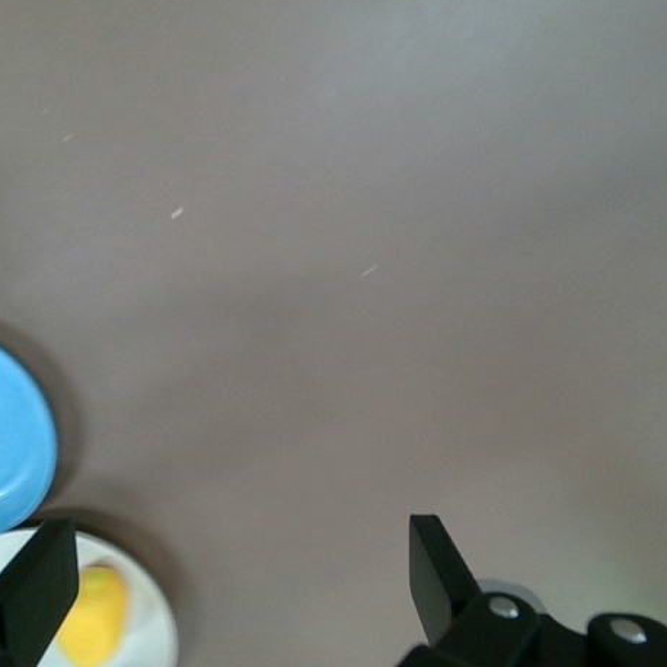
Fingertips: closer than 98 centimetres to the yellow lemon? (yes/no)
yes

